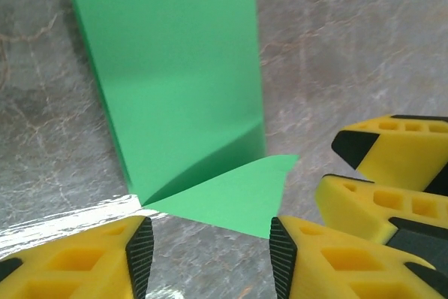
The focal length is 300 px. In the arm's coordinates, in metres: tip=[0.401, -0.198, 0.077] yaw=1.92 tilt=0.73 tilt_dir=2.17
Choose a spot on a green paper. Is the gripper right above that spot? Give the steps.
Green paper: pixel (239, 200)
Spot straight below the gripper: (126, 166)
Error right in the image: about 0.067 m
Error up in the image: about -0.041 m
Image right, in the arm's axes = (cos(yaw), sin(yaw)) = (cos(1.92), sin(1.92)) = (-0.342, 0.940)
Image up, in the arm's axes = (-sin(yaw), cos(yaw)) = (-0.940, -0.342)
Move = error right * image right + error up * image up = 0.067 * (-0.342, 0.940) + (-0.041) * (-0.940, -0.342) = (0.016, 0.077) m
Target = tip + move = (0.401, -0.198) + (0.016, 0.077) = (0.417, -0.121) m
Length of the move = sqrt(0.016^2 + 0.077^2) = 0.079 m
Lined up (within 0.02 m)? 0.079 >= 0.02, so no
